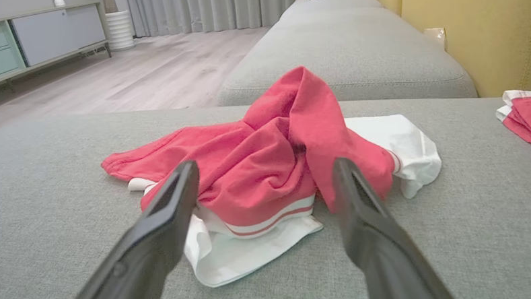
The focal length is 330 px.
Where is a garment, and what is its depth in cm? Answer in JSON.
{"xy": [264, 155], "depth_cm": 23.2}
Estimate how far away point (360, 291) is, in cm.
20.4
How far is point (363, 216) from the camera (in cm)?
8.4
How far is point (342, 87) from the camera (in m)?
0.691
